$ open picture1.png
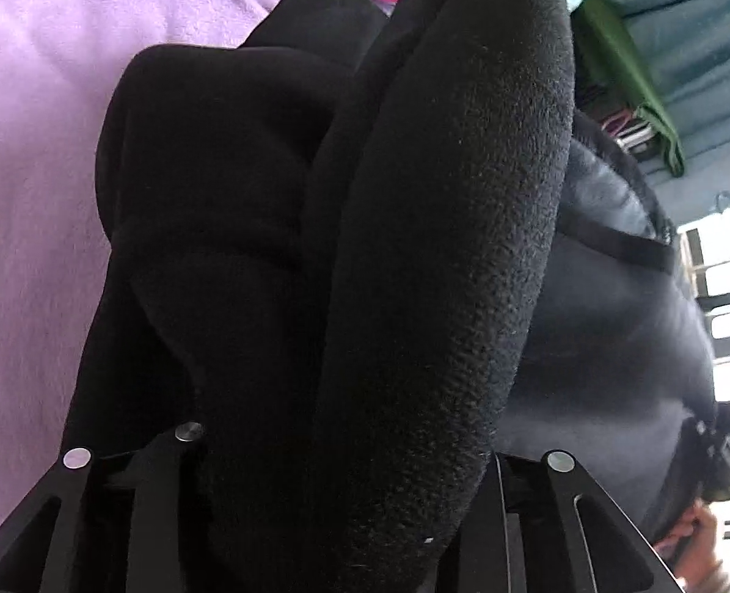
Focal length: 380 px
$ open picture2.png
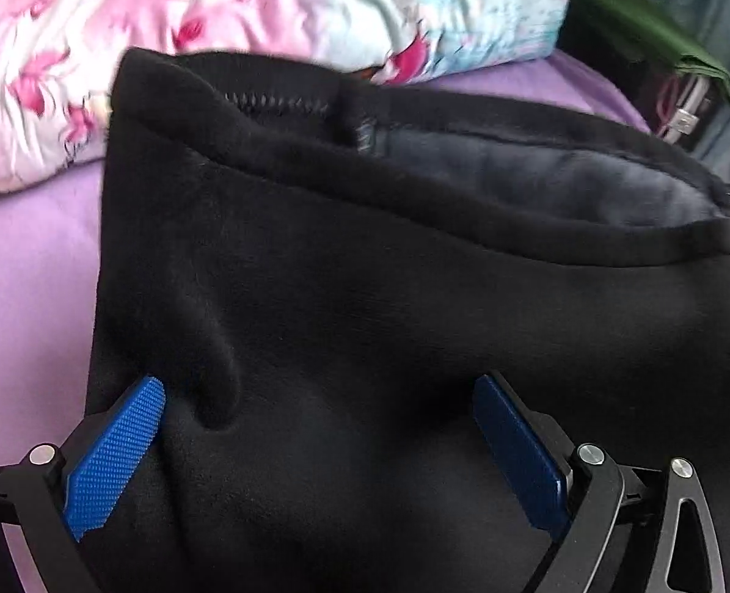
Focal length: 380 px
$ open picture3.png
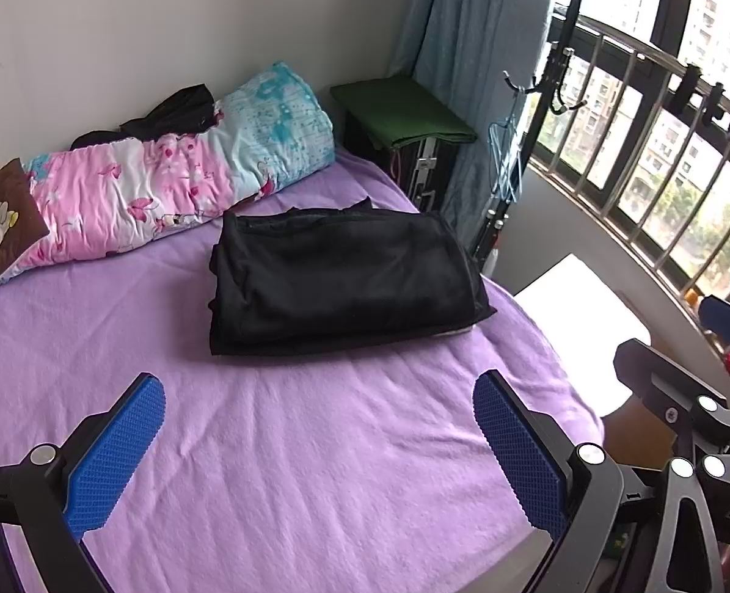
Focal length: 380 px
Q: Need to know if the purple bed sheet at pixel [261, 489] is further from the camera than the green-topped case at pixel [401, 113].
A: no
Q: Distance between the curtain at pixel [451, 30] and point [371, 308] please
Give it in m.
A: 1.028 meters
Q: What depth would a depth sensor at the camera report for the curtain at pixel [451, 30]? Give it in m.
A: 1.037 meters
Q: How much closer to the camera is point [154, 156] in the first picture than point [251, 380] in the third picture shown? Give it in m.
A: 0.600 meters
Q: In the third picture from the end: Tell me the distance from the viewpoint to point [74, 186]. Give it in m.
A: 0.149 meters
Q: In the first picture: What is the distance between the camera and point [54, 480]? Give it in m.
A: 0.053 meters
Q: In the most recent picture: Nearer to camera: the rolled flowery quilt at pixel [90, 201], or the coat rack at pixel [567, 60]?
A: the coat rack
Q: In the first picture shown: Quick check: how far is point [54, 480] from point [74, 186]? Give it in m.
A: 0.163 meters
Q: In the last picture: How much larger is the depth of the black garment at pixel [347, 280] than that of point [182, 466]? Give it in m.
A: 0.159 meters
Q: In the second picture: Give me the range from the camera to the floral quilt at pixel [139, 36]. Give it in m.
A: 0.208 meters
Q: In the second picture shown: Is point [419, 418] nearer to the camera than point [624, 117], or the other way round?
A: point [419, 418]
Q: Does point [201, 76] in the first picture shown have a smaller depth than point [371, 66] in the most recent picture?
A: yes
